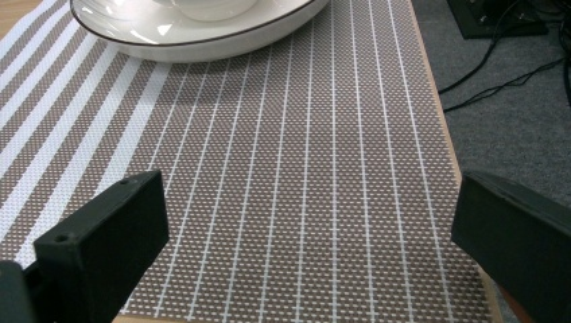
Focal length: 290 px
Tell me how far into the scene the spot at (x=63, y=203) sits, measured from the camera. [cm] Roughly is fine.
~14 cm.
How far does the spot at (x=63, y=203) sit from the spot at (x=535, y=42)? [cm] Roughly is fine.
~152 cm.
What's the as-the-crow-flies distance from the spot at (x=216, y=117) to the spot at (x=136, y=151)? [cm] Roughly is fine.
~4 cm.
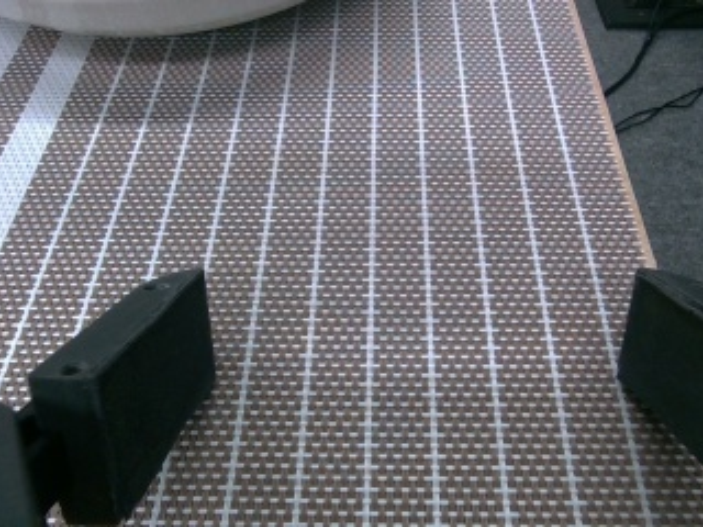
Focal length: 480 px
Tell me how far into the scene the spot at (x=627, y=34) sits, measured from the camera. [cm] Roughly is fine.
~114 cm.
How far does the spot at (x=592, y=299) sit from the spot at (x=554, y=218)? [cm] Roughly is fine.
~2 cm.
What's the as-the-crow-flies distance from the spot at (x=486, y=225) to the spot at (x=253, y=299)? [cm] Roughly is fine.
~6 cm.
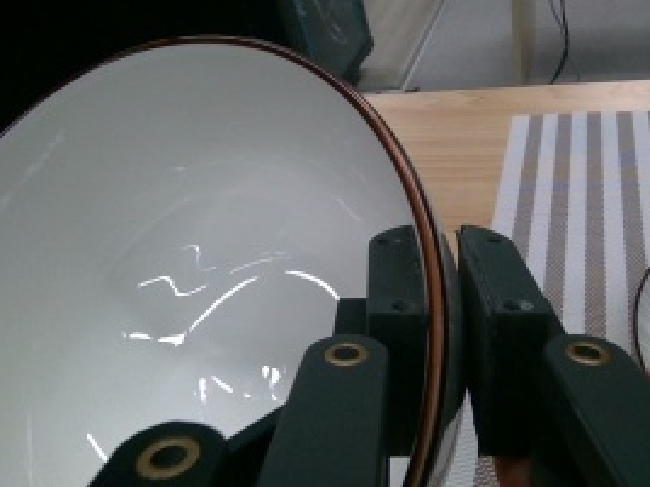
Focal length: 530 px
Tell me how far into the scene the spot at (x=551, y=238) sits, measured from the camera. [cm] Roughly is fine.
~32 cm.
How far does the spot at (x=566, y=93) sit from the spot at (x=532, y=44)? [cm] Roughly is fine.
~159 cm.
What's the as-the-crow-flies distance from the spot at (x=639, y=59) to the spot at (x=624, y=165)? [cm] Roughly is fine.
~163 cm.
